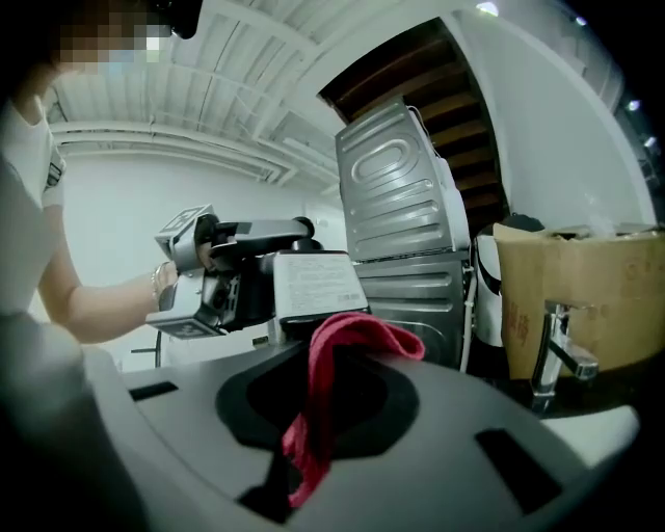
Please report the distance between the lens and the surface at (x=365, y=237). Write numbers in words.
seventy-one centimetres
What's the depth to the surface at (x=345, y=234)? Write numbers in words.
three hundred six centimetres
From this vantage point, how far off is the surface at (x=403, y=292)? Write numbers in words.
fifty-eight centimetres
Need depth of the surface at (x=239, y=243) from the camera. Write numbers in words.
fourteen centimetres
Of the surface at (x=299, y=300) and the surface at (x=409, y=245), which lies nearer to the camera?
the surface at (x=299, y=300)
